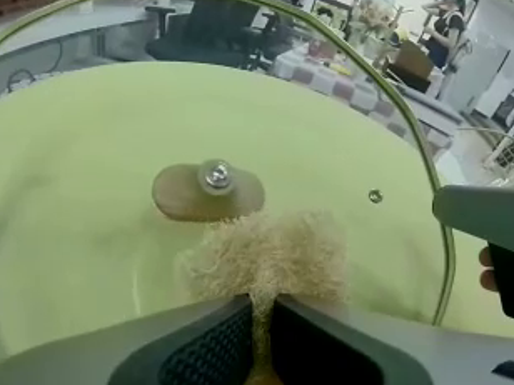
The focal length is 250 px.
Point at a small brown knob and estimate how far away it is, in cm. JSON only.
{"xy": [207, 190], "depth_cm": 13.9}
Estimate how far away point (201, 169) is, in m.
0.14
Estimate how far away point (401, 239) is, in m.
0.21
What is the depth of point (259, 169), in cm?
22.5
